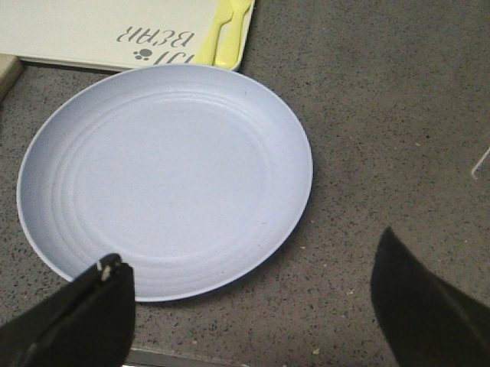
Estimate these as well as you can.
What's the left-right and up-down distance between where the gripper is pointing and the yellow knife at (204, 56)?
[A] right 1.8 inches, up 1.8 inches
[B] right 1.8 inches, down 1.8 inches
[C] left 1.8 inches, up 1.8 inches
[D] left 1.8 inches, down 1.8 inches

[C] left 1.8 inches, up 1.8 inches

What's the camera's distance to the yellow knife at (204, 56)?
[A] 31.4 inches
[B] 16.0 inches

[B] 16.0 inches

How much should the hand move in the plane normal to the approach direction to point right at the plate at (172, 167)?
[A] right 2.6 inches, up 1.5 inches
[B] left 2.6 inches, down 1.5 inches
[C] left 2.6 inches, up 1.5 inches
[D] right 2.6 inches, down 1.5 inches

[B] left 2.6 inches, down 1.5 inches

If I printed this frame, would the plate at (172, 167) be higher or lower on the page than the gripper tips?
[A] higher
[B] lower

[A] higher

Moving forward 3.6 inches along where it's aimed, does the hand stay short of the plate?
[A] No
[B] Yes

[B] Yes

